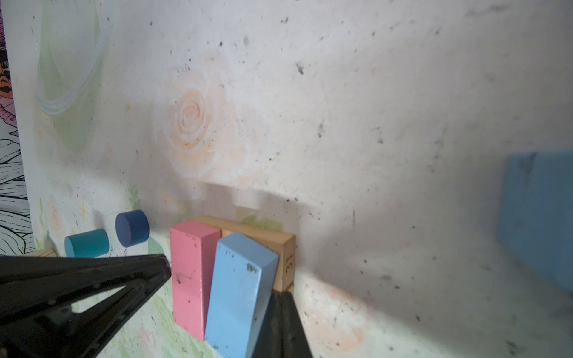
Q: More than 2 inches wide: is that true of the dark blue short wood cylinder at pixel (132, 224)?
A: nope
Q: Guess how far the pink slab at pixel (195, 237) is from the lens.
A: 4.3 inches
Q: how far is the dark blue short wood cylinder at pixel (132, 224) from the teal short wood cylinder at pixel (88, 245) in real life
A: 3.9 inches
